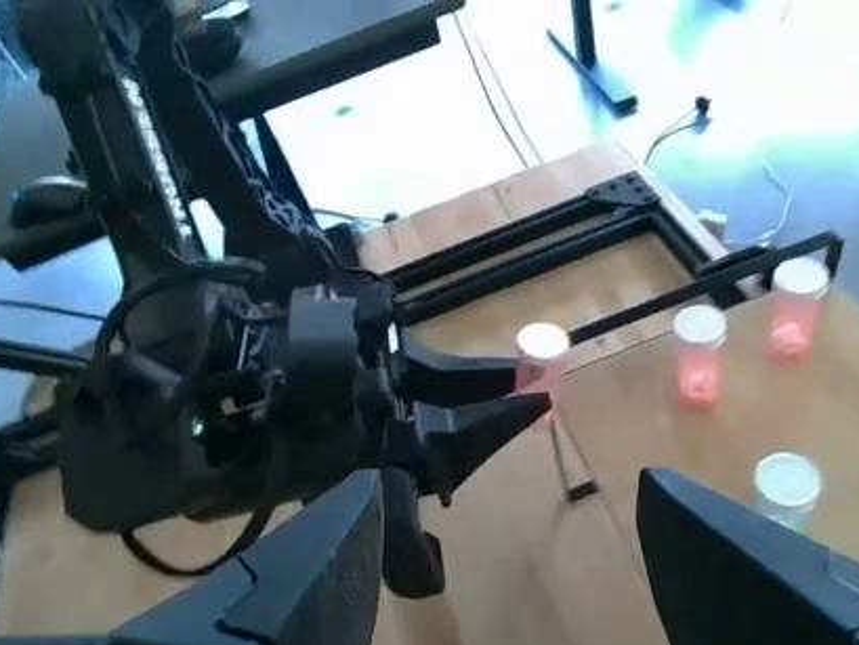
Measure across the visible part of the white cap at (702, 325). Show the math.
True size ≈ 2.7 cm
Edge pixels: (673, 325), (725, 325)
Size in the image = 725 − 673 = 52 px
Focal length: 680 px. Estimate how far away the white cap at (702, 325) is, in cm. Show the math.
Distance from the camera = focal length × true size / size in the image = 680 × 2.7 / 52 = 35.3 cm
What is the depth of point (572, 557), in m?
0.517
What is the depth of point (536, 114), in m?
2.557
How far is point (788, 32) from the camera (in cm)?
251.6
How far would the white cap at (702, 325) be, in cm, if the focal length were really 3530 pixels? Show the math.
Distance from the camera = focal length × true size / size in the image = 3530 × 2.7 / 52 = 183.3 cm
